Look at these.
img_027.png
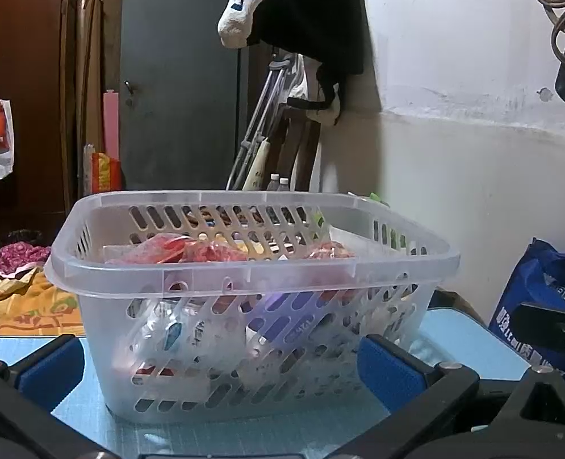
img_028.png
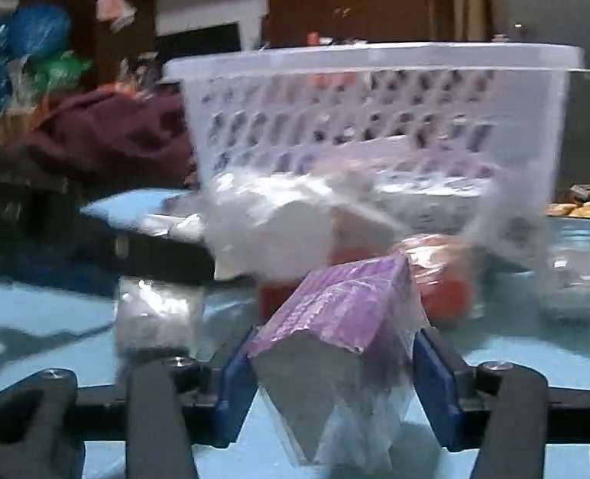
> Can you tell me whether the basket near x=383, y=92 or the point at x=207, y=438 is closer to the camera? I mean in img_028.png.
point at x=207, y=438
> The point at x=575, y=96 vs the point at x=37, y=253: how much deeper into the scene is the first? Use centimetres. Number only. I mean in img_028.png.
221
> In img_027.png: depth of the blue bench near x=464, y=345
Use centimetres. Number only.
42
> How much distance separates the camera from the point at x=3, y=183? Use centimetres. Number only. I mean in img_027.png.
192
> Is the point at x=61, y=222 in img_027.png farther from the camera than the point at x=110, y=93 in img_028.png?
Yes.
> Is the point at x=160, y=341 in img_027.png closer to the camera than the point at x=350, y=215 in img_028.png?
Yes.
